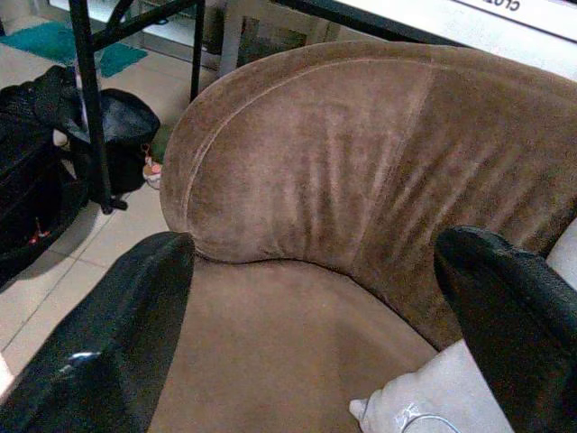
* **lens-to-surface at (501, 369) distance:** 3.0 inches
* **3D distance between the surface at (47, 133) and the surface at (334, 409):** 37.2 inches
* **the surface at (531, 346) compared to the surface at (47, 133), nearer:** the surface at (531, 346)
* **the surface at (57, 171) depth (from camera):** 37.7 inches
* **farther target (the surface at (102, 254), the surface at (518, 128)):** the surface at (102, 254)
